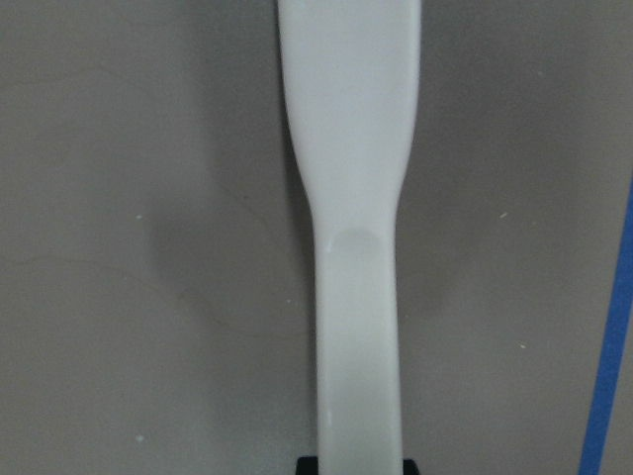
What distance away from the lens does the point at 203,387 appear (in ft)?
0.669

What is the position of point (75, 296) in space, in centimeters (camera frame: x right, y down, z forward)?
(-10.3, 2.6, 19.5)

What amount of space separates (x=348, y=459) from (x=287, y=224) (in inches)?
3.64

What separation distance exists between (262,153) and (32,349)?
133 mm

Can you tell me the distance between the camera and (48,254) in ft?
0.626

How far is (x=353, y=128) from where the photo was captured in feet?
0.442

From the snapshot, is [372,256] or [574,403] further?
[574,403]

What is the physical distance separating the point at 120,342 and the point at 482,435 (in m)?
0.168

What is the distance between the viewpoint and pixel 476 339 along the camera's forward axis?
0.657ft

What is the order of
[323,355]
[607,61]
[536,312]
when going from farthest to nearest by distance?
[536,312], [607,61], [323,355]

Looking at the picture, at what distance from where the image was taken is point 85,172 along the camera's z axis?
0.602ft

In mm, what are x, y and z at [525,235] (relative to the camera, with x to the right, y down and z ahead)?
(87, 0, 190)

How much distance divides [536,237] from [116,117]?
0.580ft

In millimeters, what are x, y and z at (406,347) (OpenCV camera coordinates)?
(39, 49, 201)

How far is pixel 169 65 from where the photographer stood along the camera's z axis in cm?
17.5

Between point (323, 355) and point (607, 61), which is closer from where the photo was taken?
point (323, 355)

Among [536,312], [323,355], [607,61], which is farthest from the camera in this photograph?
[536,312]

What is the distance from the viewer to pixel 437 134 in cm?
18.1

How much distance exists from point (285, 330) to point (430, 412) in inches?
3.01

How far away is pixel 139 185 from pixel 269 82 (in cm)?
6.6

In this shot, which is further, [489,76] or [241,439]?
[241,439]

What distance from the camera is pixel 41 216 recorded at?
0.187 metres

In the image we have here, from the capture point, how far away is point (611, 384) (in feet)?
0.673
